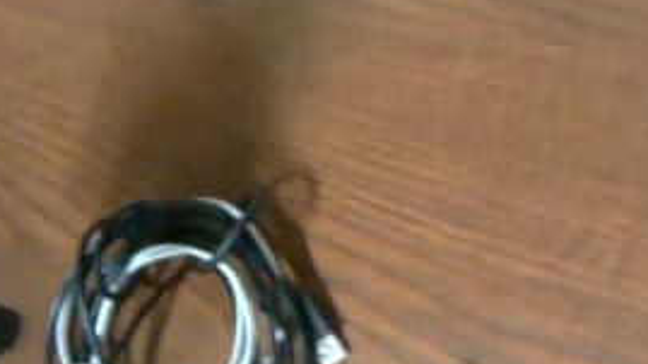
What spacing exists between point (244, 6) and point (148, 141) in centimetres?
9.8

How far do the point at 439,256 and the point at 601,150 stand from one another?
0.290 ft

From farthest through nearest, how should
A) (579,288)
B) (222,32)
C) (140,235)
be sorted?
(222,32), (140,235), (579,288)

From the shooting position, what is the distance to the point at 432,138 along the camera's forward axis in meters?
0.383

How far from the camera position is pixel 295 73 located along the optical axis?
44.0 cm

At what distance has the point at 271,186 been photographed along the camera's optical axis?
1.387 feet

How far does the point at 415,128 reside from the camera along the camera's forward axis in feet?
1.276

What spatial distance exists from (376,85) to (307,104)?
0.042 meters

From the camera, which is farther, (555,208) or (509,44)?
(509,44)

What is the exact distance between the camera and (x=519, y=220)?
34.7 centimetres

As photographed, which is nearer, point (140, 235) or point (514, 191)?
point (514, 191)

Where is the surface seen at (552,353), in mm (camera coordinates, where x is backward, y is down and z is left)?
(-320, 72, -97)

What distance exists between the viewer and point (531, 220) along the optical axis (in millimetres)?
343

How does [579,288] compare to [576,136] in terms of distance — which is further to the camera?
[576,136]

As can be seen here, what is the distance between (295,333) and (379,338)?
0.040 metres

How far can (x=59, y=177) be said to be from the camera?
50.5 centimetres

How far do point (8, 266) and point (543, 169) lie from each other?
0.329 metres

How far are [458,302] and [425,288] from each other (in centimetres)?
1.8

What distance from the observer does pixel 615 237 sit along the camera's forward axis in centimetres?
32.2

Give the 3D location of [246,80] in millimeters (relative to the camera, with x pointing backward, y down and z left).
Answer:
(-457, -58, 42)

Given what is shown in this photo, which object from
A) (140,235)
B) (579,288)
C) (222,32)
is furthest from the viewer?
(222,32)

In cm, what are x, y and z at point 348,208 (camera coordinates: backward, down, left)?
(-39.4, 1.3, -1.4)

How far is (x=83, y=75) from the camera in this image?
0.527 meters
